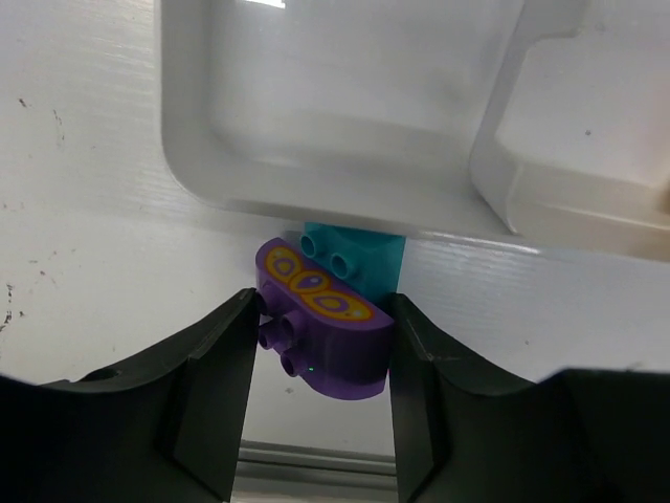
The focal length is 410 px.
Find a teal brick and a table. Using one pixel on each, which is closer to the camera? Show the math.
Teal brick: pixel (351, 256), depth ≈ 13.1 cm
Table: pixel (106, 241), depth ≈ 17.2 cm
Comparison: 13.1 < 17.2
Closer: teal brick
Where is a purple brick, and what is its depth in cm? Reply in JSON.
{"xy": [333, 351], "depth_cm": 11.6}
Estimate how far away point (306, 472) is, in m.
0.254
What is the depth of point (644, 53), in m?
0.135
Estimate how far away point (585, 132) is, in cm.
14.8
